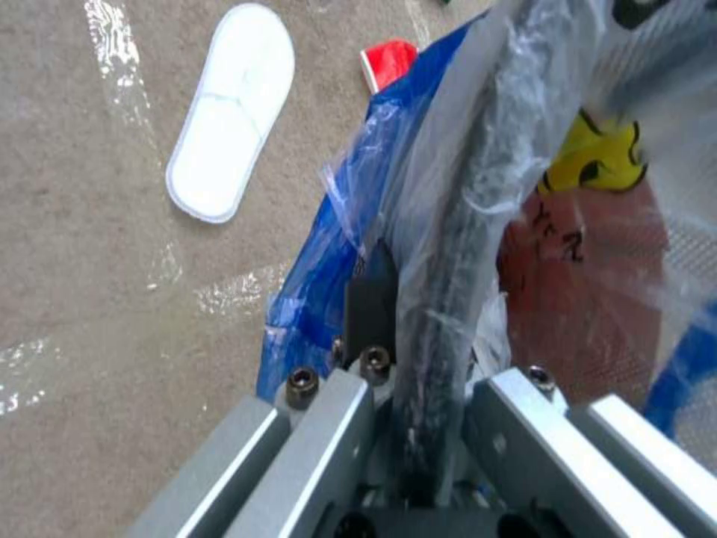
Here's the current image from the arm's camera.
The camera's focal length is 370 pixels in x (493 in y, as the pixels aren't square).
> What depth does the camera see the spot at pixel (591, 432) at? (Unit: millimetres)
75 millimetres
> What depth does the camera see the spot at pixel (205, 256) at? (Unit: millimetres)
424 millimetres
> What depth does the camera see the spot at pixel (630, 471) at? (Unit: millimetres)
68 millimetres
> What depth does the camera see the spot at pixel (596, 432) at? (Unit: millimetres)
75 millimetres
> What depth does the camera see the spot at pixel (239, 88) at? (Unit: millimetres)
486 millimetres
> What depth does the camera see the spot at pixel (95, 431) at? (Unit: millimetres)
338 millimetres
